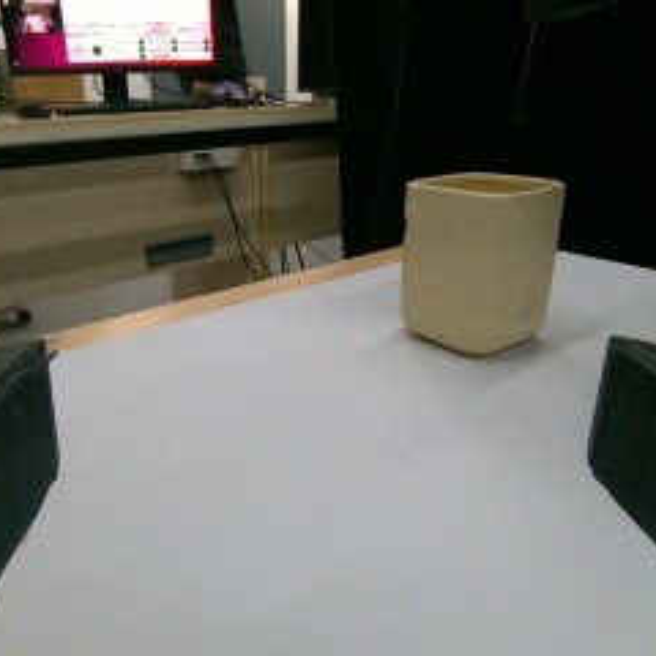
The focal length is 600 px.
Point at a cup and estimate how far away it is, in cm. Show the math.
Pixel: (479, 244)
Endpoints: (403, 256), (553, 270)
Span in the image = √((553 - 403)² + (270 - 256)²) = 151 px
Real span ≈ 9.8 cm
Depth = focal length · real span / span in the image = 600 · 9.8 / 151 = 38.9 cm
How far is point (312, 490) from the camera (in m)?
0.274
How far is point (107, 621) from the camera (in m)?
0.209
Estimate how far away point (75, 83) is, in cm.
203.0
